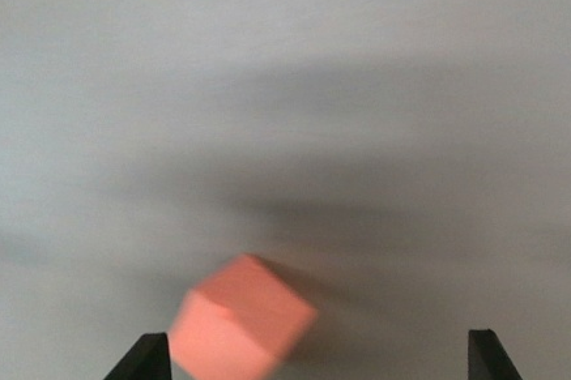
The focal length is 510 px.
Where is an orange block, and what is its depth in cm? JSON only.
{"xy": [241, 321], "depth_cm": 29.7}
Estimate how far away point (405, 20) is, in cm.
28.1
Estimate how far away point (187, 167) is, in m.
0.361
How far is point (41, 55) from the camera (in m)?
0.397
